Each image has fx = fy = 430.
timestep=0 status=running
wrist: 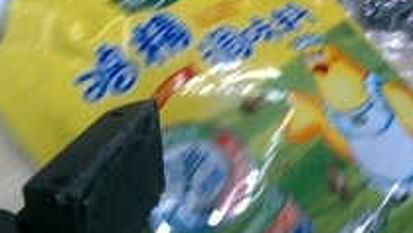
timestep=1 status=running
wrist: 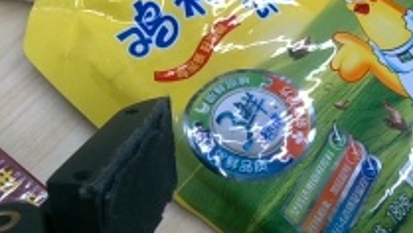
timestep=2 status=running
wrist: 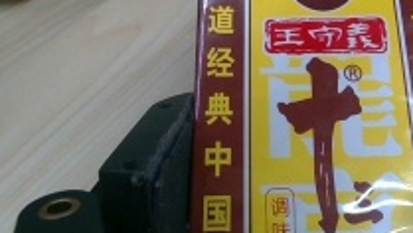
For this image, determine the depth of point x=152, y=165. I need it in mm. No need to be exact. 68 mm
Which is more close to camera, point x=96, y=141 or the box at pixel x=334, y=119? the box at pixel x=334, y=119
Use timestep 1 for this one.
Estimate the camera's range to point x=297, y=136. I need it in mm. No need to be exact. 137 mm
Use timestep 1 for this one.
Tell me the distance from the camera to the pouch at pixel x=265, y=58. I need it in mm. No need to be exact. 153 mm
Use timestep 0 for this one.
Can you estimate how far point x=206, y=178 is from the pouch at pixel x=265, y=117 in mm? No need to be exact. 31 mm
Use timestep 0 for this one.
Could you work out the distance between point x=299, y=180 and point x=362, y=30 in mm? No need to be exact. 105 mm
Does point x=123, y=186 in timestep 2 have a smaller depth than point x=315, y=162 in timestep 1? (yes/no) yes
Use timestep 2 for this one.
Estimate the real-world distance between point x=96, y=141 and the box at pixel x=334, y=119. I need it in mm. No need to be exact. 127 mm
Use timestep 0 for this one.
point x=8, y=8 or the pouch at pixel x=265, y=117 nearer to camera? the pouch at pixel x=265, y=117
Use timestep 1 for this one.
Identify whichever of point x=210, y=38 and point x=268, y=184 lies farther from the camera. point x=210, y=38
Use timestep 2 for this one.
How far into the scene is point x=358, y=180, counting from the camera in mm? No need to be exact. 74 mm
